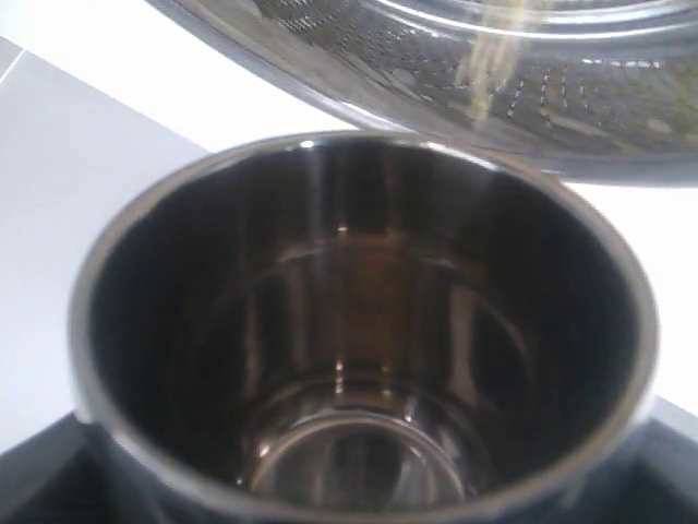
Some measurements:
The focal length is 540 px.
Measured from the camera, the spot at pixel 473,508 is 61 mm away.
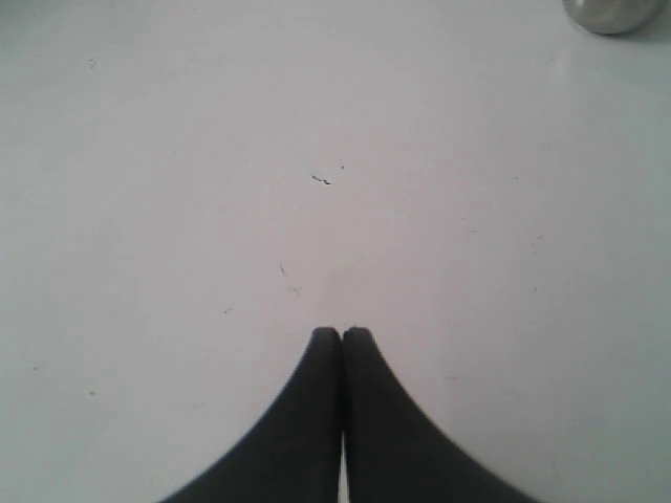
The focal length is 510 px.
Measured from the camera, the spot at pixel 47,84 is 427 mm away.
